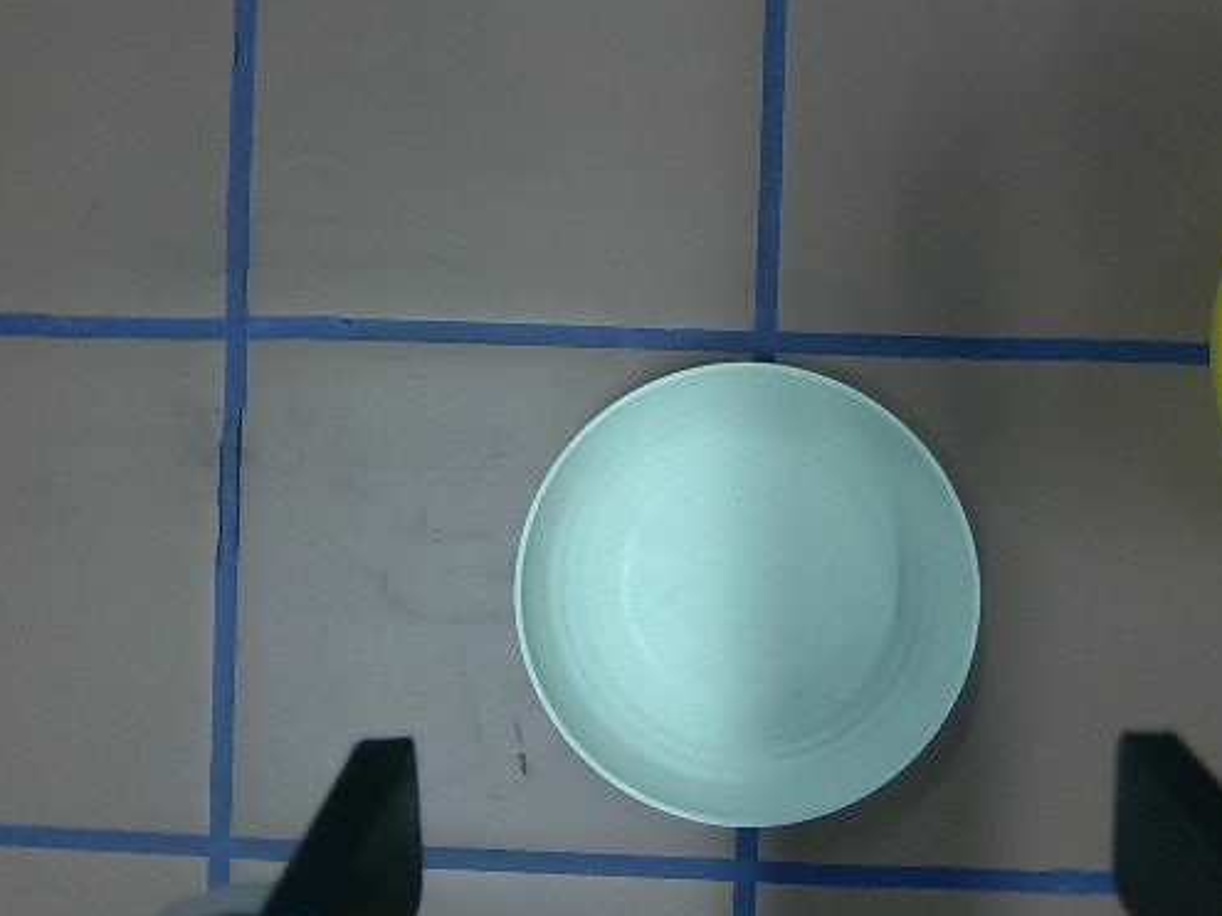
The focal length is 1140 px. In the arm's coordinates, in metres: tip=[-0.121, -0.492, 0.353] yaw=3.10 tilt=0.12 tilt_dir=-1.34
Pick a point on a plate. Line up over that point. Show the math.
Plate: at (749, 596)
Going straight down, the gripper lands at: (726, 487)
Error right in the image ≈ 0.010 m
Error up in the image ≈ -0.050 m
Image right, in the arm's axes = (cos(yaw), sin(yaw)) = (cos(3.10), sin(3.10)) = (-0.999, 0.042)
Image up, in the arm's axes = (-sin(yaw), cos(yaw)) = (-0.042, -0.999)
Move = error right · image right + error up · image up = 0.010 · (-0.999, 0.042) + (-0.050) · (-0.042, -0.999) = (-0.008, 0.050) m
New position = tip + move = (-0.121, -0.492) + (-0.008, 0.050) = (-0.129, -0.442) m
Distance to move = √((-0.008)² + 0.050²) = 0.051 m
Lined up before moving (within 0.02 m)? 0.051 ≥ 0.02, so no
